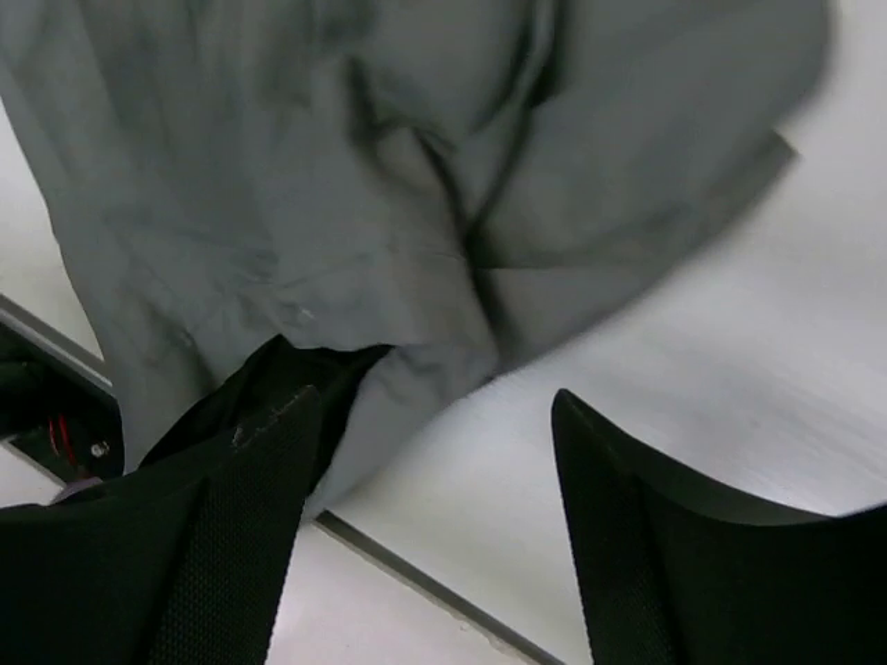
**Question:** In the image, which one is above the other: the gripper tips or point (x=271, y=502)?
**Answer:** The gripper tips.

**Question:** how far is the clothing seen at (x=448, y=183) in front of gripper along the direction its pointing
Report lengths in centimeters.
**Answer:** 14 centimeters.

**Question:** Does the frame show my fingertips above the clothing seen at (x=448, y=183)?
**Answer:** No.

